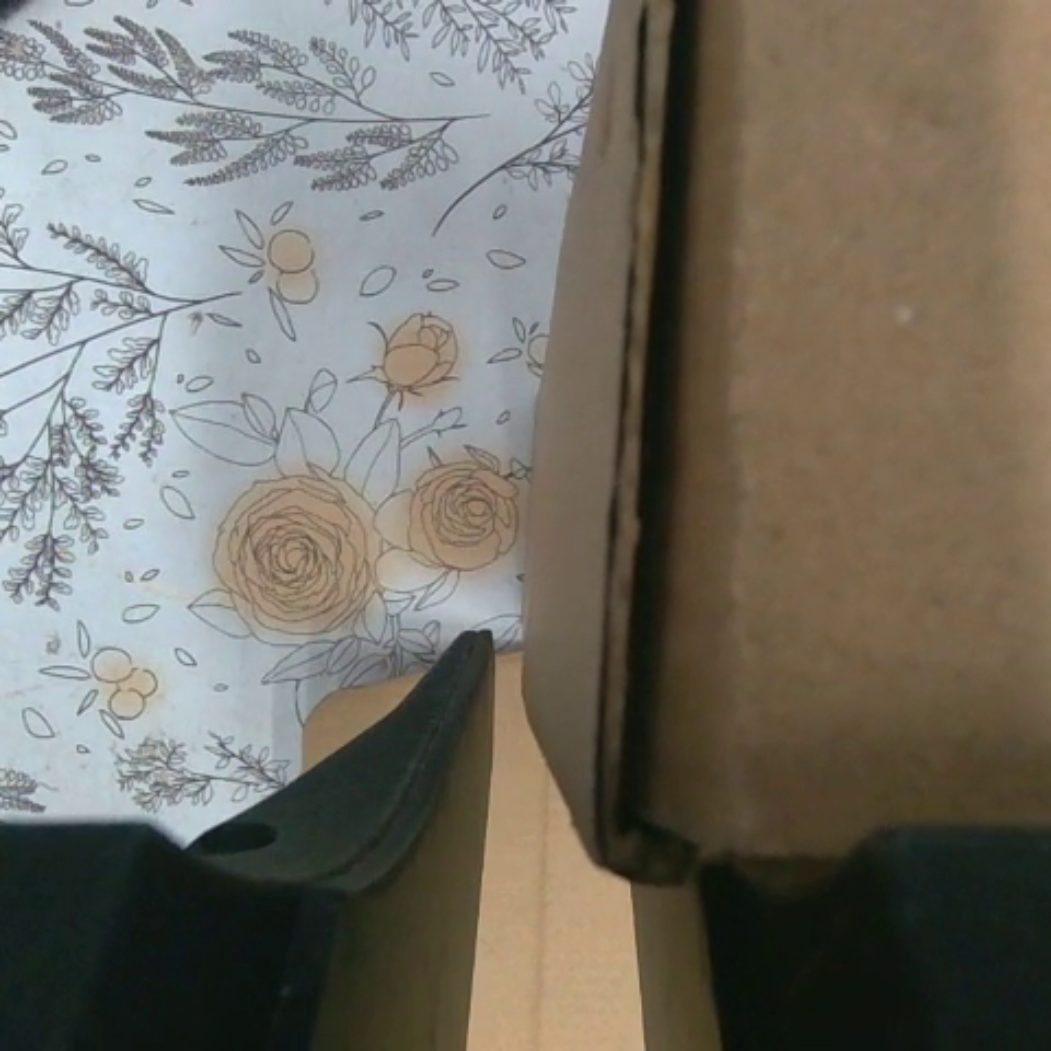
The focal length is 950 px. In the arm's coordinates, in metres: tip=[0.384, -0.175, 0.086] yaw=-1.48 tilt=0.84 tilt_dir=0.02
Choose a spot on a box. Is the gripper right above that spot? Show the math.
Box: at (1017, 487)
Where the gripper would land: (538, 601)
Gap right in the picture ~ 0.028 m
Gap up in the picture ~ 0.026 m
Picture right, in the arm's axes = (cos(yaw), sin(yaw)) = (cos(-1.48), sin(-1.48)) = (0.091, -0.996)
Picture up, in the arm's axes = (-sin(yaw), cos(yaw)) = (0.996, 0.091)
Move = gap right * picture right + gap up * picture up = 0.028 * (0.091, -0.996) + 0.026 * (0.996, 0.091) = (0.028, -0.026) m
Goal = tip + move = (0.384, -0.175) + (0.028, -0.026) = (0.412, -0.201) m
Length of the move = sqrt(0.028**2 + (-0.026)**2) = 0.038 m
Lined up (within 0.02 m)? 0.038 >= 0.02, so no
